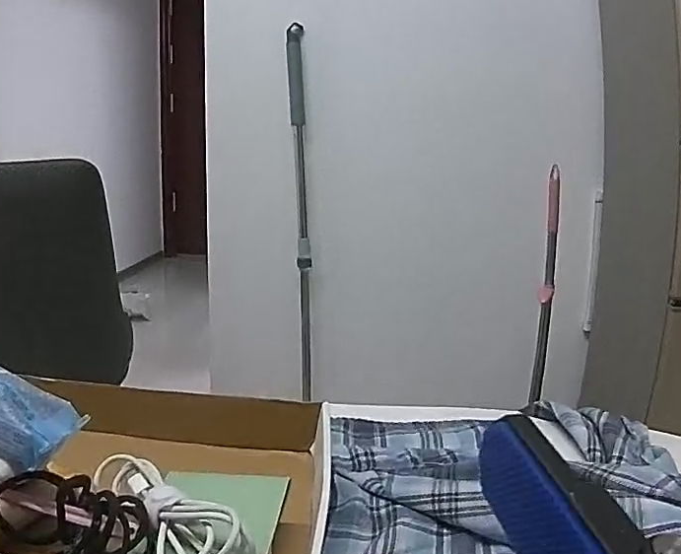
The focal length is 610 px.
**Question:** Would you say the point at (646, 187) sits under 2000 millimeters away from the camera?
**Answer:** Yes

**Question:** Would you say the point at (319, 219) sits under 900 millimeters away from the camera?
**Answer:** No

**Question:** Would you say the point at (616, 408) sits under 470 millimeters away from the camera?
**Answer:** No

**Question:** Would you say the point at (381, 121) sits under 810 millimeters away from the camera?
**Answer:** No

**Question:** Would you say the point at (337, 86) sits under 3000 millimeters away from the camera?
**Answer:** Yes

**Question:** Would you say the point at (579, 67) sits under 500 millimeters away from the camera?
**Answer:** No

